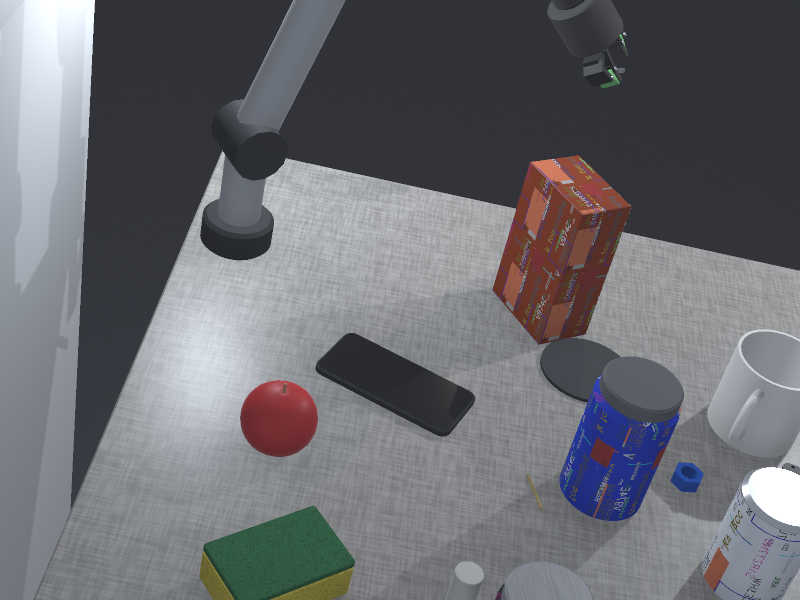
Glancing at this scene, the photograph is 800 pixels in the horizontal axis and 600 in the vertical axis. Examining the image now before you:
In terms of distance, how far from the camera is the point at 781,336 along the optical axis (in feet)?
4.23

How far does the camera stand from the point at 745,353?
129.7cm

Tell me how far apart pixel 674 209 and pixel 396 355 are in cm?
219.2

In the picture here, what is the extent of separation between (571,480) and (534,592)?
21.4 centimetres

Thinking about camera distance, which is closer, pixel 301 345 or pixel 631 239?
pixel 301 345

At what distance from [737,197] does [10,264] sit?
2.49m

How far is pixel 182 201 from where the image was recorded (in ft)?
9.64

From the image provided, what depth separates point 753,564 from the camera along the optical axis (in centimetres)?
107.3

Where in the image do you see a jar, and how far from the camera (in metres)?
(621, 438), 1.095 metres

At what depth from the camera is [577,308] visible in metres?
1.34

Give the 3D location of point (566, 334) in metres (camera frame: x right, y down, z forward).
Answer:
(0.176, 0.037, 1.357)

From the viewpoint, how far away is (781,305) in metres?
1.49

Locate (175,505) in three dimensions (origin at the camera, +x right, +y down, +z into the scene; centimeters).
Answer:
(-18.9, 17.3, 108.0)

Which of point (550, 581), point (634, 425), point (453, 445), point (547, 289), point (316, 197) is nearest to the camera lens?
point (550, 581)

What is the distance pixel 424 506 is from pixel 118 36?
8.656 feet

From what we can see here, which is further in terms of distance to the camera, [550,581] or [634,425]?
[634,425]

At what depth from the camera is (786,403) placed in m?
1.23

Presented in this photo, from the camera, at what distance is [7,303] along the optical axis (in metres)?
1.36

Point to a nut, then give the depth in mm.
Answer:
(687, 477), 1228 mm
